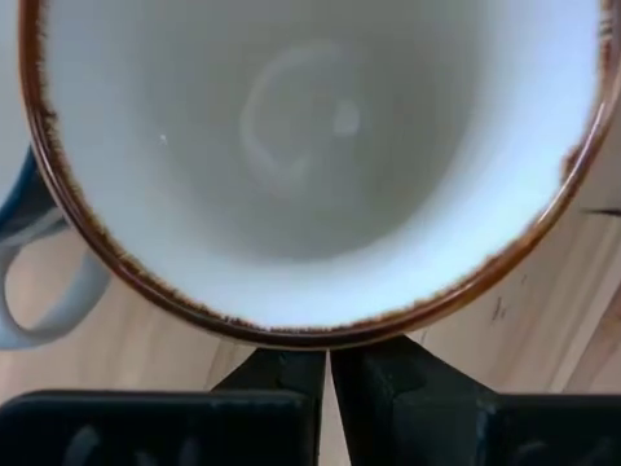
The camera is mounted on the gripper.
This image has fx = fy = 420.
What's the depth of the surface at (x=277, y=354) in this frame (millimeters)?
about 70 mm
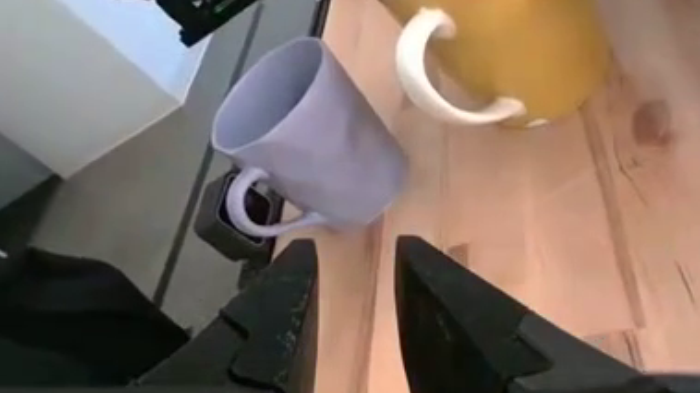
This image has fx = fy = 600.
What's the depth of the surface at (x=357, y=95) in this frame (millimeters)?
about 355 mm
